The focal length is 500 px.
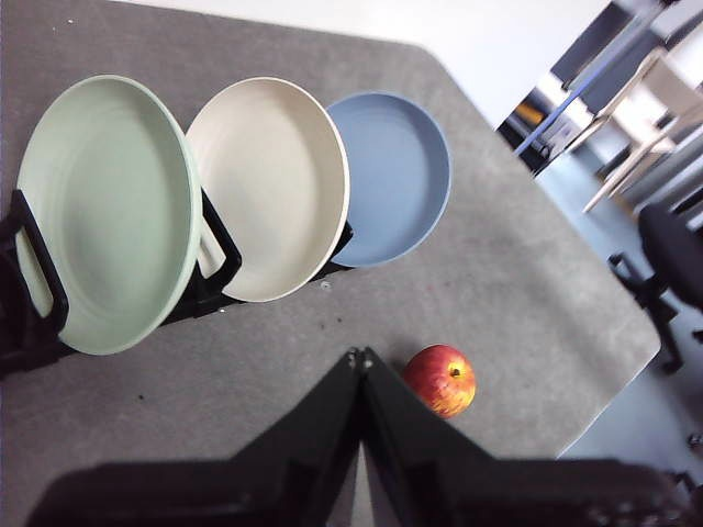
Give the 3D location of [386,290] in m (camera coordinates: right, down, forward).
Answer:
(0.032, 0.033, 0.612)

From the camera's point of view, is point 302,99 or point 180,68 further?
point 180,68

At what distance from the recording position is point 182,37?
695mm

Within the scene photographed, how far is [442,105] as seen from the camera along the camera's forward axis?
3.165 ft

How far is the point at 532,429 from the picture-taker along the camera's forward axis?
599 millimetres

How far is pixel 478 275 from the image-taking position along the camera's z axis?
0.72m

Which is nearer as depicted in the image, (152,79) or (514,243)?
(152,79)

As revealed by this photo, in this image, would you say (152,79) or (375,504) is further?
(152,79)

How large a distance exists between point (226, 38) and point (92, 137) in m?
0.43

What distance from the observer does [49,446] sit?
35.8 cm

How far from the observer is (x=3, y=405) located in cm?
35.9

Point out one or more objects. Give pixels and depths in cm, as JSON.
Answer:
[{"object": "apple", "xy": [441, 380], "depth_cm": 49.2}]

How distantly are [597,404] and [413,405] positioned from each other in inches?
26.93

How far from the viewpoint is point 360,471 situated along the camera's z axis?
461mm

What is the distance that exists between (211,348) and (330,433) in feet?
1.30

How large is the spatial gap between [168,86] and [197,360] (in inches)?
14.59

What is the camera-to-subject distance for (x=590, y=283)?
85.3 cm

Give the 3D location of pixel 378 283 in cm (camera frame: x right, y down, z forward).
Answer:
(2.3, 2.4, 61.2)
